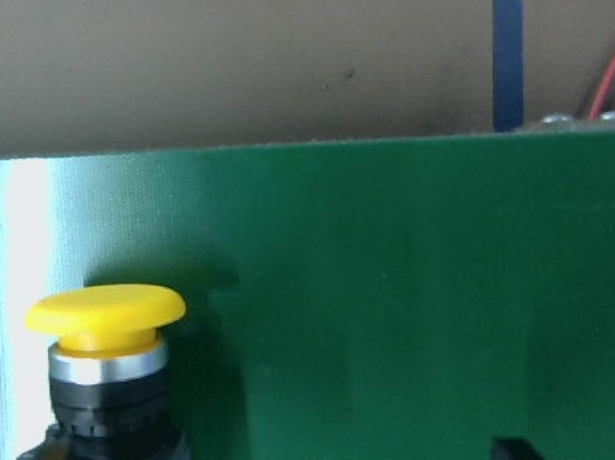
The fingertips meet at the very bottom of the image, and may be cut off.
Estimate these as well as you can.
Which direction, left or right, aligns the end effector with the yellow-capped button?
Left

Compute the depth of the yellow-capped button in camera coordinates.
About 16 cm

